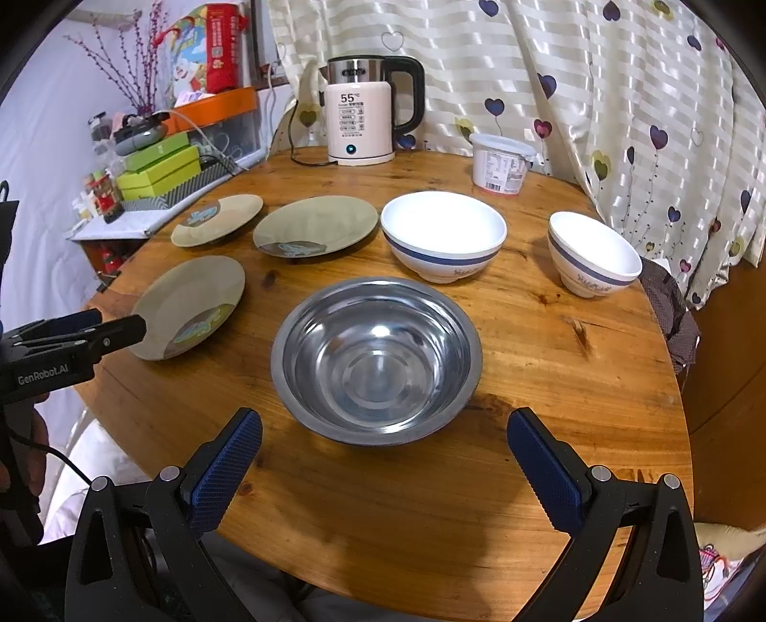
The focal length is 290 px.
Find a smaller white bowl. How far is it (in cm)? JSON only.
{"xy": [615, 262], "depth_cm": 24.5}
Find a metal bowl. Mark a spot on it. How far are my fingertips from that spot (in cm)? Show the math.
Where the fingertips would meet: pixel (384, 405), depth ≈ 12.9 cm
Metal bowl: pixel (376, 361), depth ≈ 21.4 cm
Ahead = object depth - fingertip depth = 21.4 - 12.9 = 8.5 cm
Right of the fingertips ≈ -0.5 cm
Down from the fingertips ≈ -1.0 cm
Total distance = √(ahead² + right² + down²) = √(8.5² + (-0.5)² + (-1.0)²) = 8.6 cm
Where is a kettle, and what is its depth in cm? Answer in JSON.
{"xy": [360, 95], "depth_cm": 42.6}
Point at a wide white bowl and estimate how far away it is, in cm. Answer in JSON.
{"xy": [445, 236], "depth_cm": 27.4}
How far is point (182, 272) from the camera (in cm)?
28.9
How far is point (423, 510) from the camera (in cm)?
14.6
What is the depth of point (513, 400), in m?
0.192
